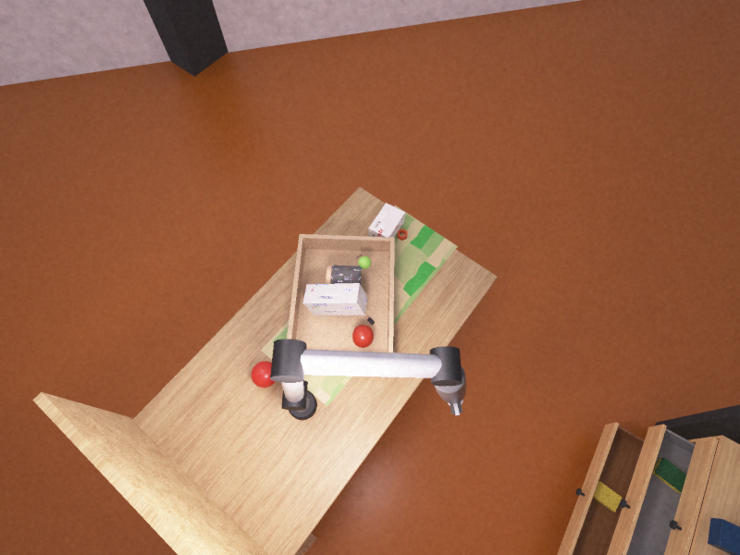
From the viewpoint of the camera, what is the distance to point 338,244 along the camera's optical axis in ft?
4.639

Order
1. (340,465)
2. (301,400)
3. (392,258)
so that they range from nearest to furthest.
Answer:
1. (301,400)
2. (340,465)
3. (392,258)

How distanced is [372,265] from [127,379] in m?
1.360

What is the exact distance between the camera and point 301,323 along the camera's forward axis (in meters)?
1.338

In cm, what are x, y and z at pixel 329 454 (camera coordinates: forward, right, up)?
(118.5, -10.8, -47.6)

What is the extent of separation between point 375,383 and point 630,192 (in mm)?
2054

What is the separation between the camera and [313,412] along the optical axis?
120.1 centimetres

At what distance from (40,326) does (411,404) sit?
1.805 m

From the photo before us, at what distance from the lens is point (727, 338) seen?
2131mm

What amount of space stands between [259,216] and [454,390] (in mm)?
1767

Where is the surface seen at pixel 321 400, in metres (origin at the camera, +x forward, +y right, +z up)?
(1.245, -0.137, -0.346)

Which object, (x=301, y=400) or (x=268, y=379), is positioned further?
(x=268, y=379)

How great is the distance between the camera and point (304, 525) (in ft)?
3.653

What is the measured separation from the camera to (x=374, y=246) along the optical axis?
1417 mm

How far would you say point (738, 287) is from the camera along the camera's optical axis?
88.47 inches

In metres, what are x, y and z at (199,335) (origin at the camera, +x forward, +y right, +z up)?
(2.108, -0.815, -0.276)

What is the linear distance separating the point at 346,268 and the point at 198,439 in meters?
0.624

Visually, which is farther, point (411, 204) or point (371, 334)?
point (411, 204)

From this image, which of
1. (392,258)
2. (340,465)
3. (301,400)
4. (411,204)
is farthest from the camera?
(411,204)

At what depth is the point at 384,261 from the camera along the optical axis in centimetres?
143.1

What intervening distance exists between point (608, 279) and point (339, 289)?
164.1 centimetres

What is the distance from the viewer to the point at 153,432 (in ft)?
3.950

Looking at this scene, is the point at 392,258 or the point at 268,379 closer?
the point at 268,379
